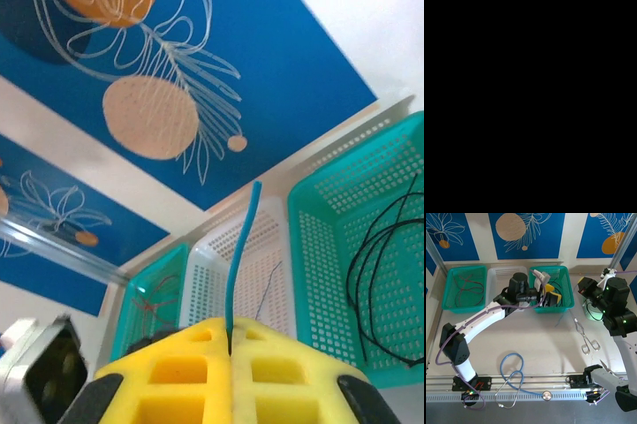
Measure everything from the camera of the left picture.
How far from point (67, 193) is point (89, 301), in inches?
About 13.0 inches, straight-line.
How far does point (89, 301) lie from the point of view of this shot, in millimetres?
That's 948 millimetres.
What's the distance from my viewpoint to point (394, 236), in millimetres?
Maybe 535 millimetres.
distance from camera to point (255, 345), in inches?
About 2.9 inches.
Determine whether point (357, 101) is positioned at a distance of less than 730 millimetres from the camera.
Yes
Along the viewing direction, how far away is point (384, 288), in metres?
It's 0.506 metres away.
